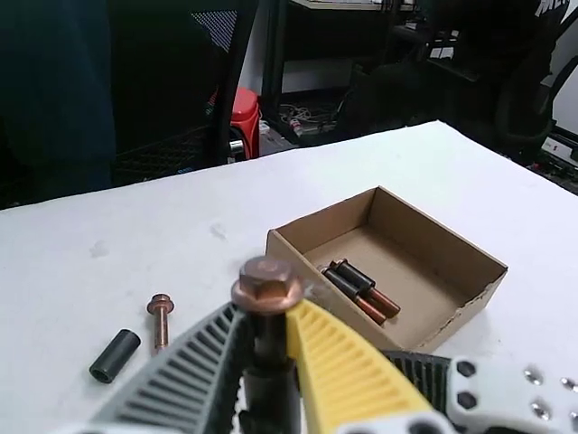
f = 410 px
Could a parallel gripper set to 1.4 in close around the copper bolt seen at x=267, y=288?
Yes.
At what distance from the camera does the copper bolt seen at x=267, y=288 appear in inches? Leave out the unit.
4.5
